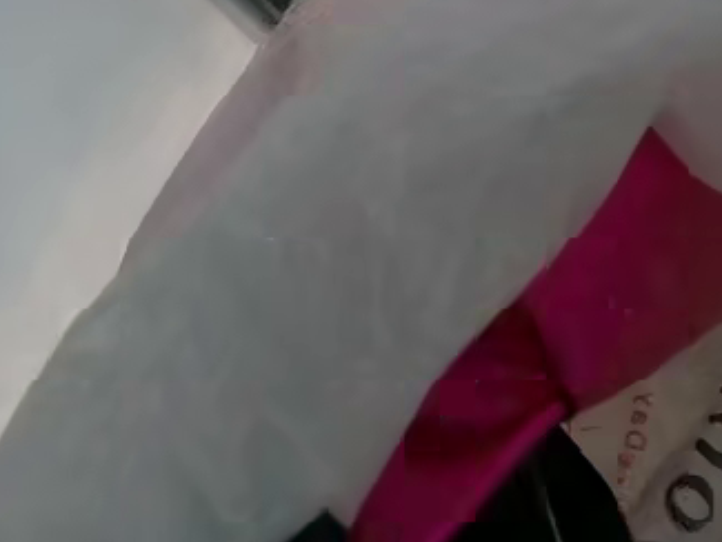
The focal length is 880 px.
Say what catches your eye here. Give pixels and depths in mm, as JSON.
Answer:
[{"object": "pink snack packet", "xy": [598, 334], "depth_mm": 77}]

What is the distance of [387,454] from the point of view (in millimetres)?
67

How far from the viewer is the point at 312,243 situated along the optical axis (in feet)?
0.216

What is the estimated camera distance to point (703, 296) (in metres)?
0.082

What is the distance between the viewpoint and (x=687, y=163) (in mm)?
81

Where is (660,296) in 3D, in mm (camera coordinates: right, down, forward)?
(26, 2, 81)

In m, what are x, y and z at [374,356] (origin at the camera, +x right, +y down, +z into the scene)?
(0.001, 0.006, 0.066)

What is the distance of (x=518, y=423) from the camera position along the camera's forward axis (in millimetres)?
69

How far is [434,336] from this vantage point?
0.066 m

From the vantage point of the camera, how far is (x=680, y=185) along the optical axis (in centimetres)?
7.9

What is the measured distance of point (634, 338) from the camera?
79 millimetres

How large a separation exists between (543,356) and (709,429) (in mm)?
50
